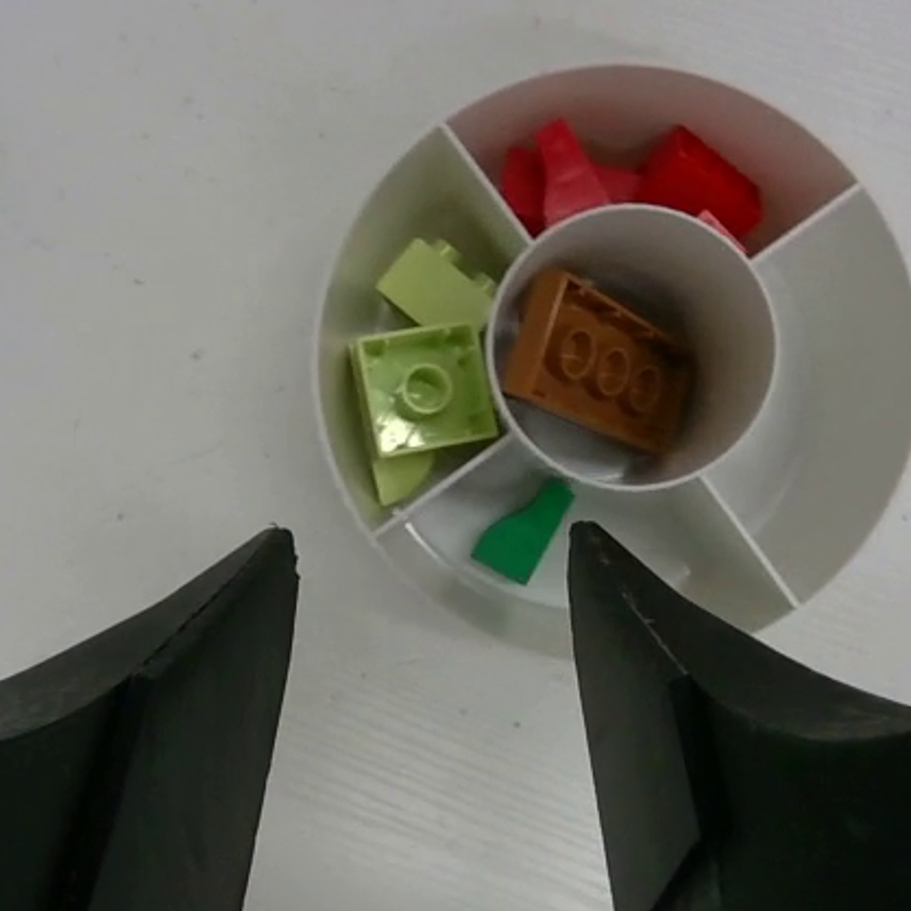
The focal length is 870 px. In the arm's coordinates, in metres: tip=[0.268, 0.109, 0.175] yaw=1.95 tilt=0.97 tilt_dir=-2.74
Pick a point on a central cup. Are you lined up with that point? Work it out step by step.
Central cup: at (648, 258)
Where the gripper would land, going straight down: (463, 530)
Offset right in the picture ≈ 0.048 m
Offset up in the picture ≈ 0.067 m
Picture right, in the arm's axes = (cos(yaw), sin(yaw)) = (cos(1.95), sin(1.95)) = (-0.370, 0.929)
Picture up, in the arm's axes = (-sin(yaw), cos(yaw)) = (-0.929, -0.370)
Move = offset right × picture right + offset up × picture up = 0.048 × (-0.370, 0.929) + 0.067 × (-0.929, -0.370) = (-0.080, 0.020) m
New position = tip + move = (0.268, 0.109) + (-0.080, 0.020) = (0.188, 0.129) m
Length of the move = √((-0.080)² + 0.020²) = 0.082 m
Lined up (within 0.02 m)? 0.082 ≥ 0.02, so no
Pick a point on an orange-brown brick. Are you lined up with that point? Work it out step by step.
Orange-brown brick: at (591, 360)
Where the gripper would land, going straight down: (463, 530)
Offset right in the picture ≈ 0.035 m
Offset up in the picture ≈ 0.043 m
Picture right, in the arm's axes = (cos(yaw), sin(yaw)) = (cos(1.95), sin(1.95)) = (-0.370, 0.929)
Picture up, in the arm's axes = (-sin(yaw), cos(yaw)) = (-0.929, -0.370)
Move = offset right × picture right + offset up × picture up = 0.035 × (-0.370, 0.929) + 0.043 × (-0.929, -0.370) = (-0.053, 0.017) m
New position = tip + move = (0.268, 0.109) + (-0.053, 0.017) = (0.215, 0.126) m
Length of the move = √((-0.053)² + 0.017²) = 0.056 m
Lined up (within 0.02 m)? 0.056 ≥ 0.02, so no
